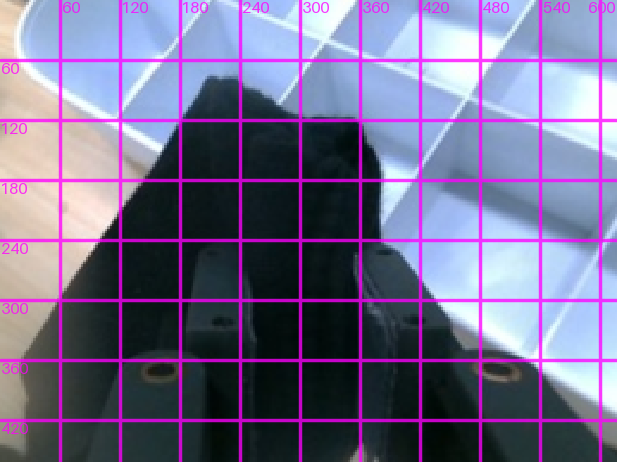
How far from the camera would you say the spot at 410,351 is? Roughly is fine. 74 mm
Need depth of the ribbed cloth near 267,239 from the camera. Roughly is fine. 92 mm
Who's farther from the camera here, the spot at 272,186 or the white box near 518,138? The white box near 518,138
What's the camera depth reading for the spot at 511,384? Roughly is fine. 68 mm
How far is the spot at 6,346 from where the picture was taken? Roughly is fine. 262 mm
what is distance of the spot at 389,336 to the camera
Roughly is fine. 76 mm
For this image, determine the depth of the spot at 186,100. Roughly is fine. 263 mm
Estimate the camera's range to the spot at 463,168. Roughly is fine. 252 mm
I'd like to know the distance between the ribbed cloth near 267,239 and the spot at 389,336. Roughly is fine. 27 mm
